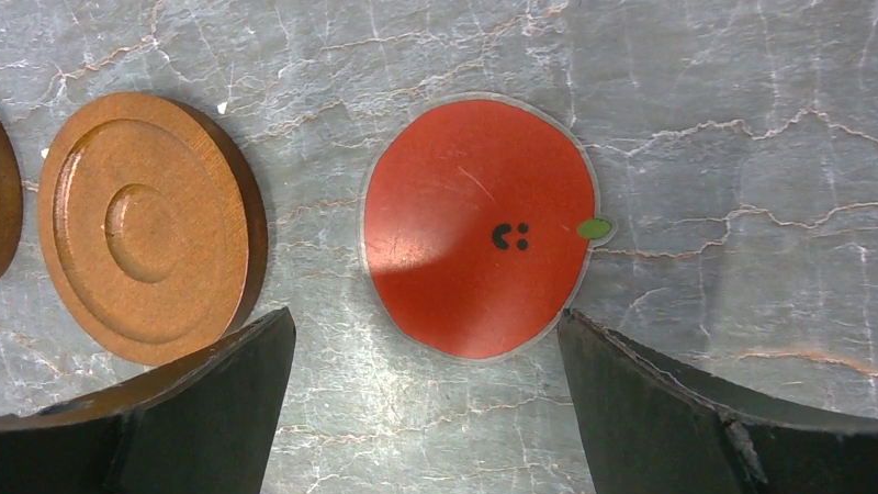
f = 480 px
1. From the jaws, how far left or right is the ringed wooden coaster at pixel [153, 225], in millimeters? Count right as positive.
-111
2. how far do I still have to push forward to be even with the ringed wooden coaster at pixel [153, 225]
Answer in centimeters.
5.2
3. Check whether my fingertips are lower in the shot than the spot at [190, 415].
no
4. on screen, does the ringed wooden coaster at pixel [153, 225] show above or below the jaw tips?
above
